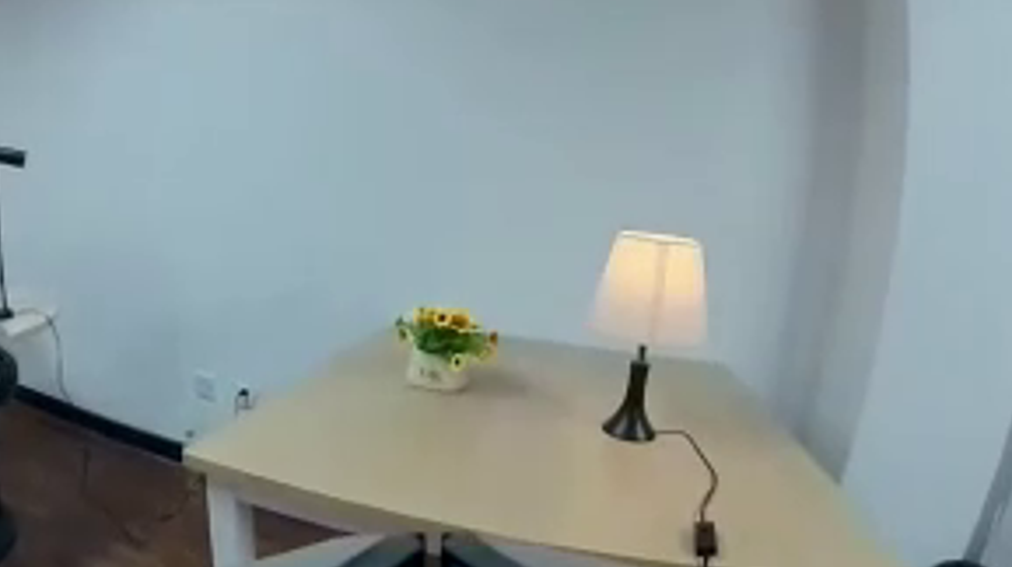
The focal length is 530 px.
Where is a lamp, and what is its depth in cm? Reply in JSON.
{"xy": [656, 278], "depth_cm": 80.0}
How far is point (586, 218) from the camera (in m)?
1.48
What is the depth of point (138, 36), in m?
1.80
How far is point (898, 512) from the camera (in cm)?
111.0
